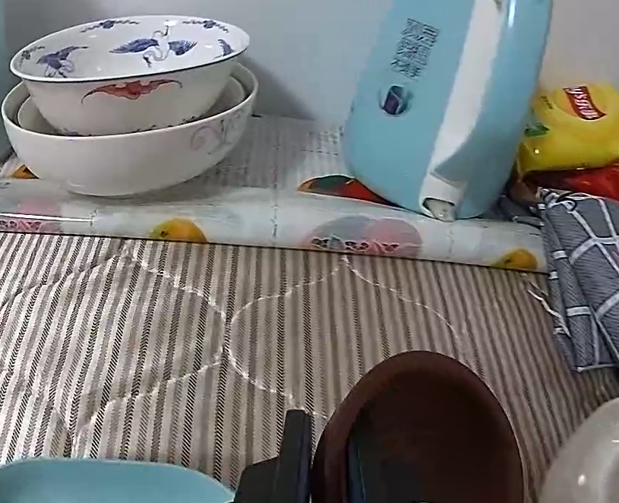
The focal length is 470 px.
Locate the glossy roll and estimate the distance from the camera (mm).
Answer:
(179, 223), 295 mm

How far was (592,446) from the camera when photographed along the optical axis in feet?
0.639

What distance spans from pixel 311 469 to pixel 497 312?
0.256 metres

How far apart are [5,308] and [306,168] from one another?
0.260 meters

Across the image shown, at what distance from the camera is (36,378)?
0.726 feet

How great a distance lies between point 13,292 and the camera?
258mm

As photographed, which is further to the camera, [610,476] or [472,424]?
[610,476]

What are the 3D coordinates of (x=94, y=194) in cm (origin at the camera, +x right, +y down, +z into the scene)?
(-14.3, -4.0, 28.7)

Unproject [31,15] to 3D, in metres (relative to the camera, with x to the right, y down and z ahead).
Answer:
(-0.266, -0.236, 0.351)

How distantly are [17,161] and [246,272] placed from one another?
0.244 m

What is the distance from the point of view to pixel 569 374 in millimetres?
283

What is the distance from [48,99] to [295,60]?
242mm

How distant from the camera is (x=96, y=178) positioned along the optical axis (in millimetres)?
271

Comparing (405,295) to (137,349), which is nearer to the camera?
(137,349)

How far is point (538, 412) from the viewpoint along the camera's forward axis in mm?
257

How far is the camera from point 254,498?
0.261 feet

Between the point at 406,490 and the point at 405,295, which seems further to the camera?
the point at 405,295

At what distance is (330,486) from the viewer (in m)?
0.094
